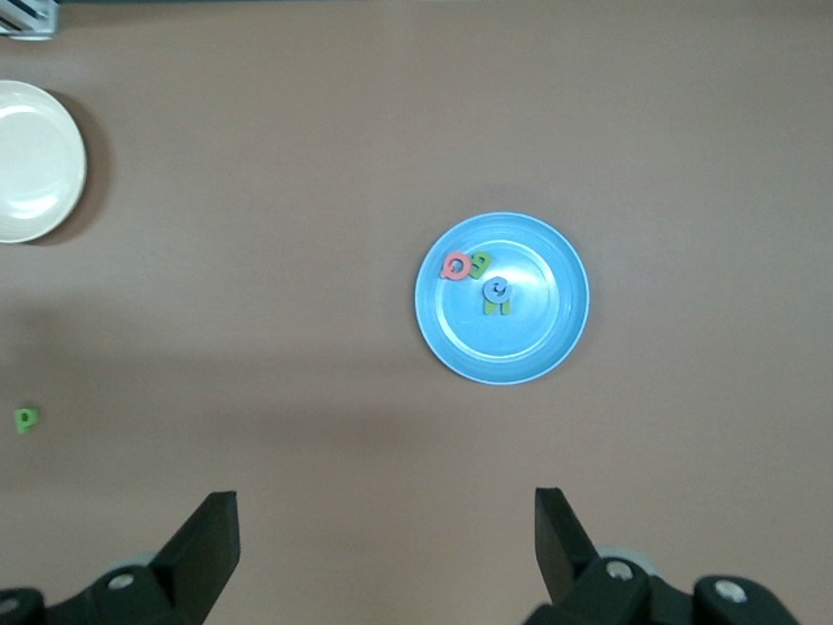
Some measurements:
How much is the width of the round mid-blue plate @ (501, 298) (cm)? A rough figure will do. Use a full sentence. The span of the round mid-blue plate @ (501, 298) from edge to edge is 20 centimetres.
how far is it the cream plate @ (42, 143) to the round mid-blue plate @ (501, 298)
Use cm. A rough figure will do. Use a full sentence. The real-world distance between the cream plate @ (42, 143) and the round mid-blue plate @ (501, 298) is approximately 62 centimetres.
